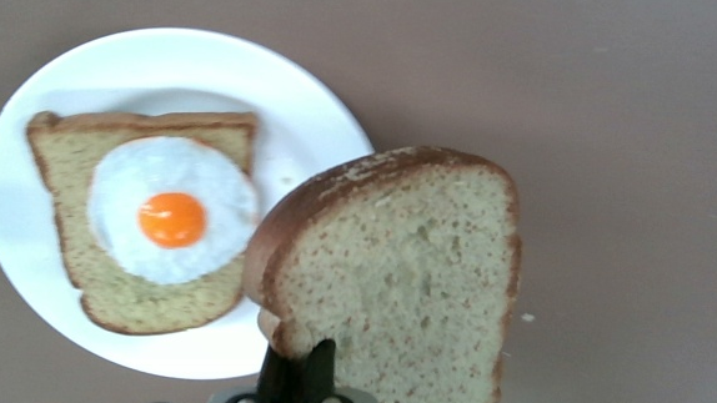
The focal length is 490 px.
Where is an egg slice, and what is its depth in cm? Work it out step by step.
Position in the image: (153, 218)
Opposite edges: (88, 210), (256, 210)
Size in pixels = 256 - 88 = 168 px
True size ≈ 8.9 cm
Distance from the camera = focal length · true size / size in pixels = 490 · 8.9 / 168 = 26.0 cm
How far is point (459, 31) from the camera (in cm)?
27.7
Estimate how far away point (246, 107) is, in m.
0.258
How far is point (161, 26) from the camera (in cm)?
26.4
